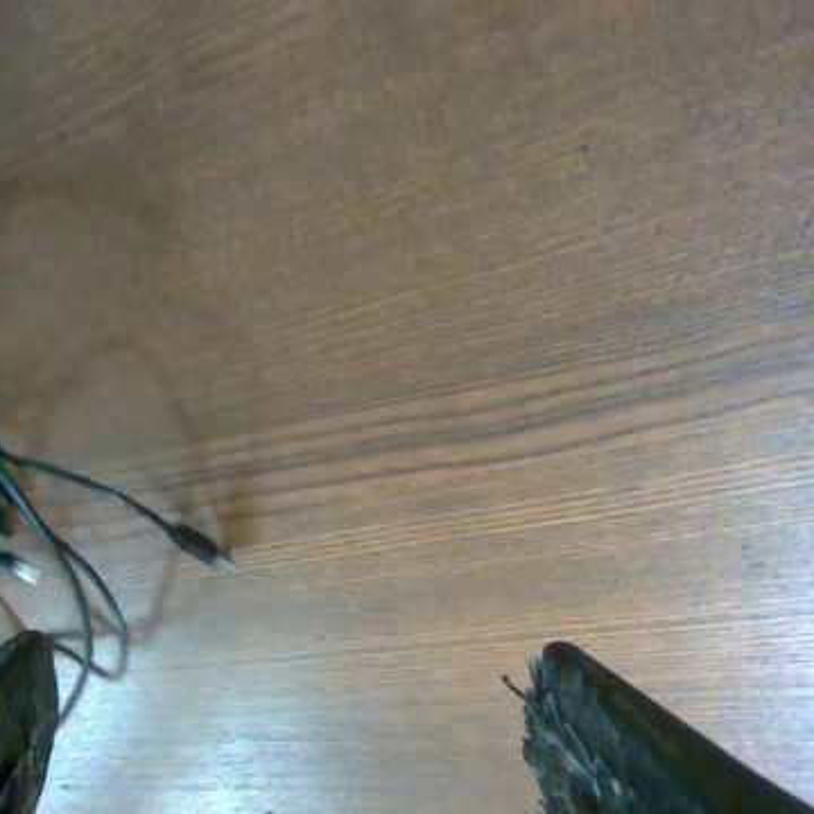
lateral move to align with the plug near (x=188, y=539) - Left 0.052 metres.
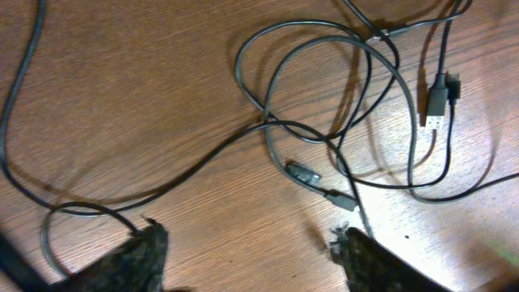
lateral move to align with the plug near (x=439, y=90) - Right 0.155 metres.
